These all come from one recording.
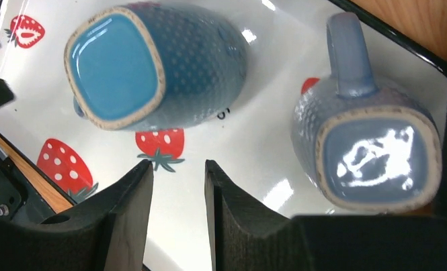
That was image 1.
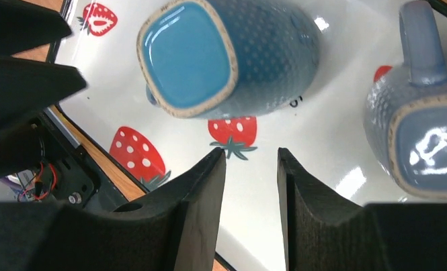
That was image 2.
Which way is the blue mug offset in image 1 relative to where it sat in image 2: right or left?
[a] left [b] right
[a] left

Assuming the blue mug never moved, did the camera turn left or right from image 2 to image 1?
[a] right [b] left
[a] right

